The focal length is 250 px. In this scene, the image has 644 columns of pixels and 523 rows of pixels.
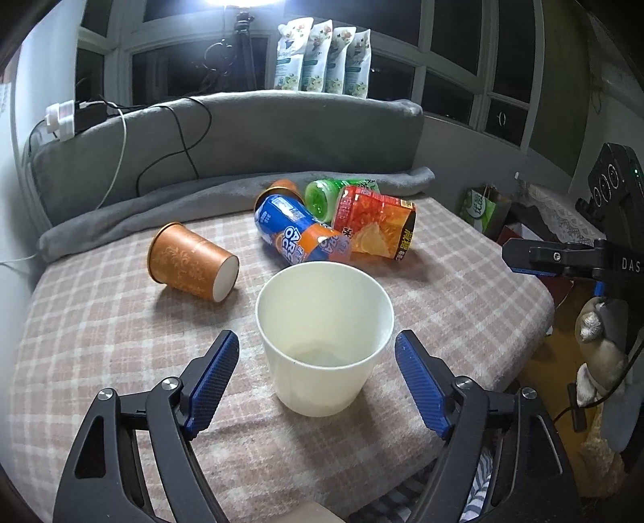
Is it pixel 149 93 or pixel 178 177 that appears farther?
pixel 149 93

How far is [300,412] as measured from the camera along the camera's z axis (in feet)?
0.526

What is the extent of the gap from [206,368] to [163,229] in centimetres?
20.2

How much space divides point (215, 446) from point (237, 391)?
0.051 m

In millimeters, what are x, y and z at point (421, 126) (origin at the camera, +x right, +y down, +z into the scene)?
(243, -330, 475)

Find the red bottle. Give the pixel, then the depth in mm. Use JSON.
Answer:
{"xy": [374, 225], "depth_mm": 279}

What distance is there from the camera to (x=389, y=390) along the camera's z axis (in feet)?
0.605

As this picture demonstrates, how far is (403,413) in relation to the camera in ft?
0.548

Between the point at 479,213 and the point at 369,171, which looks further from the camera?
the point at 479,213

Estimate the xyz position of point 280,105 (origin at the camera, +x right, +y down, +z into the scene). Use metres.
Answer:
(-0.063, -0.276, 0.353)

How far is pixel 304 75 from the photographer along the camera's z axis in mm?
484

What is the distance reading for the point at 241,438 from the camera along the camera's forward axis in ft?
0.473

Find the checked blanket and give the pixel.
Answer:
(101, 322)

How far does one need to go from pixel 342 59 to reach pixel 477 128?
1.682 metres

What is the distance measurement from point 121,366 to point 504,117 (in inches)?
92.97

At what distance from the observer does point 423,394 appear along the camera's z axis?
7.8 centimetres

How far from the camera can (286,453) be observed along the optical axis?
5.48 inches

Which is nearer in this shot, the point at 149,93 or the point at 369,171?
the point at 369,171

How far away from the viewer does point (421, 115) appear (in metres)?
0.455
